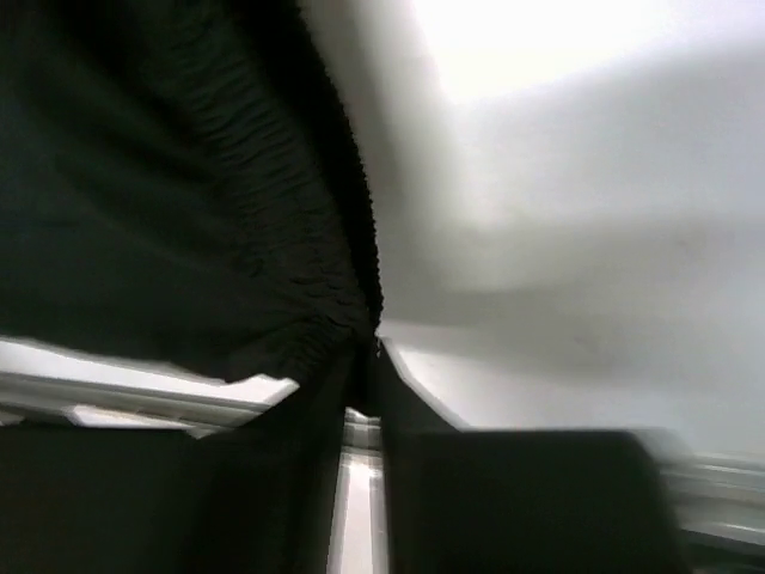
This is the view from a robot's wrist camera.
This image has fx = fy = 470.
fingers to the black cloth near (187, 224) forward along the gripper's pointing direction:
58 mm.
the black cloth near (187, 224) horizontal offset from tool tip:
73 mm left.
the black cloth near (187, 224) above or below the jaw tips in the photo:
Above.
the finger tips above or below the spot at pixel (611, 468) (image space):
Above.
